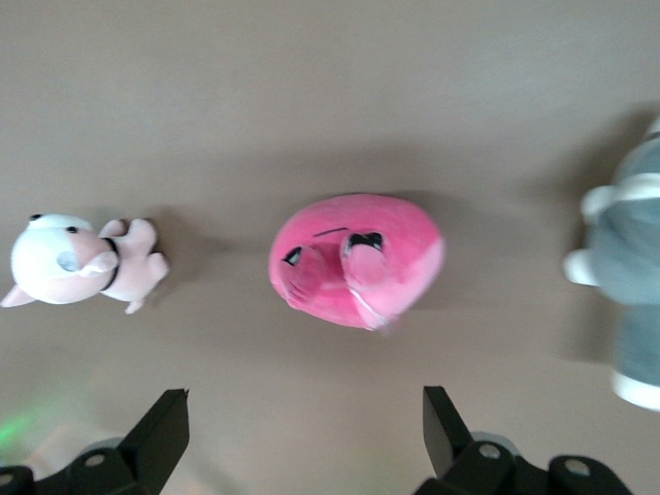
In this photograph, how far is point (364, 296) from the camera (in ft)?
1.182

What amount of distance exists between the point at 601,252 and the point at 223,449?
0.660 m

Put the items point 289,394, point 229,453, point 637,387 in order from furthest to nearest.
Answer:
point 229,453 > point 289,394 > point 637,387

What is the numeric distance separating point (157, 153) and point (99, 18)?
0.182 metres

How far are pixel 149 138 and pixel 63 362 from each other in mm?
494

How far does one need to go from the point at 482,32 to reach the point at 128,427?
863 mm

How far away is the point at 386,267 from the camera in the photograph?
1.121 ft

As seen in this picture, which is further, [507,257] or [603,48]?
[507,257]

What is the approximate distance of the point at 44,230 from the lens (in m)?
0.467

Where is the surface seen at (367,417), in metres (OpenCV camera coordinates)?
(0.052, 0.251, 0.595)

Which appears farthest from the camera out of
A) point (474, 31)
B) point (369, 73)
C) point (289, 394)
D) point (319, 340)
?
point (289, 394)

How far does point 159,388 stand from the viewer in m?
0.702

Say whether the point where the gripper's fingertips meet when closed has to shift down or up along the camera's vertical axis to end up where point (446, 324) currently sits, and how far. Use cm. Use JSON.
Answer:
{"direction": "down", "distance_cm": 3.7}

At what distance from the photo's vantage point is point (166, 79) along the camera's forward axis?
1.694 feet

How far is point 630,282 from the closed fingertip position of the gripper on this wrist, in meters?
0.348

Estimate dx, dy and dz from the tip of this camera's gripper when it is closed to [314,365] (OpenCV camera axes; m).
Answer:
(-0.017, 0.113, 0.429)

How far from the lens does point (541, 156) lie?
424 millimetres

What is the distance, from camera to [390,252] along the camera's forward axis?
0.349 metres

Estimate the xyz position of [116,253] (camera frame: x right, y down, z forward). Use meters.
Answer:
(-0.291, 0.005, 0.533)

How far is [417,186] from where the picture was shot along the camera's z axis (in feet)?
1.544

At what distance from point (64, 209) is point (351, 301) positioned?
53.1 cm

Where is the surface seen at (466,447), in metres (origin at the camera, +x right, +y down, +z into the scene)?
(0.038, 0.056, 0.111)

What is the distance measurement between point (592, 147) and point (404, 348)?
1.057 ft

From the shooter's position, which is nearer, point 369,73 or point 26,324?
point 369,73

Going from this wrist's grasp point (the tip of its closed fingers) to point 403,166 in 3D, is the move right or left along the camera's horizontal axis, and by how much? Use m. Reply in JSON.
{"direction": "right", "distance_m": 0.094}

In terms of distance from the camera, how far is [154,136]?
0.548m

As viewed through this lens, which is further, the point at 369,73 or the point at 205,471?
the point at 205,471
